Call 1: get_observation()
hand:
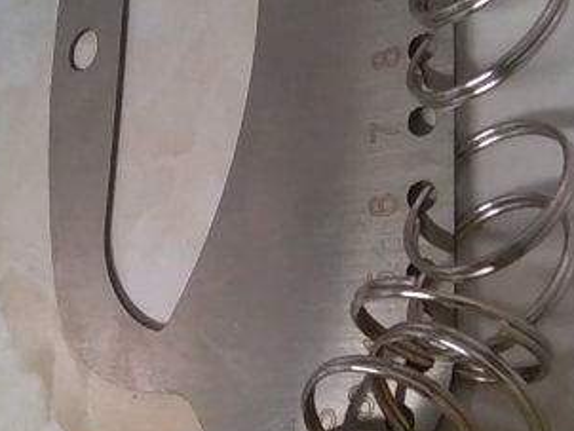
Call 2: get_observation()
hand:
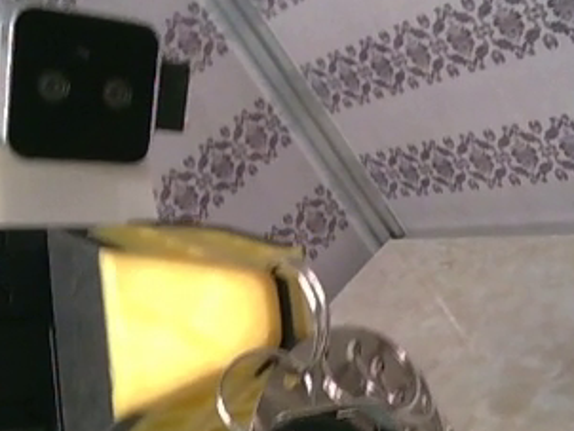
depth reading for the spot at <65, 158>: 21 centimetres
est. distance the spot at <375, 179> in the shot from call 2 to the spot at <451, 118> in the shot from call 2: 19 centimetres
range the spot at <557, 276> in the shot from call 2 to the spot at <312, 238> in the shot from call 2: 36 centimetres
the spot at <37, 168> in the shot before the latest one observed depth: 15 centimetres
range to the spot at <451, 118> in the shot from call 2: 78 centimetres
